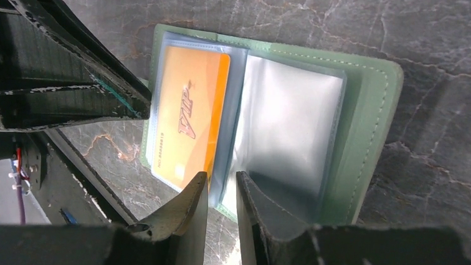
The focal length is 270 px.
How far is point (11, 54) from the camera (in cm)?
13.6
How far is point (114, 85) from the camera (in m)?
0.161
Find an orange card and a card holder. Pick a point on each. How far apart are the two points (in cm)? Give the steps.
Orange card: at (197, 68), depth ≈ 14.9 cm
Card holder: at (374, 75), depth ≈ 10.7 cm
Gap across the image ≈ 7.7 cm
Depth gap = 14.9 − 10.7 = 4.2 cm
Distance = √(gap across the image² + depth gap²) = √(7.7² + 4.2²) = 8.8 cm
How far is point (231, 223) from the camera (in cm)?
17.2
